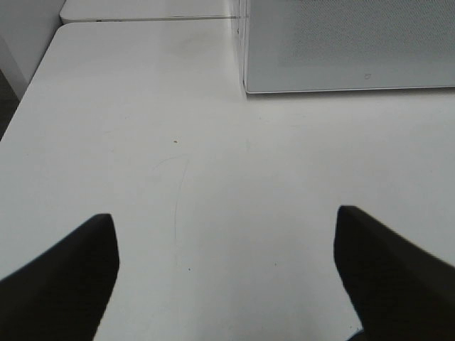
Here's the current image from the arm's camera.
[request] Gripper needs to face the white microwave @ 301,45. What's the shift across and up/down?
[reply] 4.1 inches right, 1.7 inches up
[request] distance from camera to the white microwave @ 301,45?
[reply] 18.4 inches
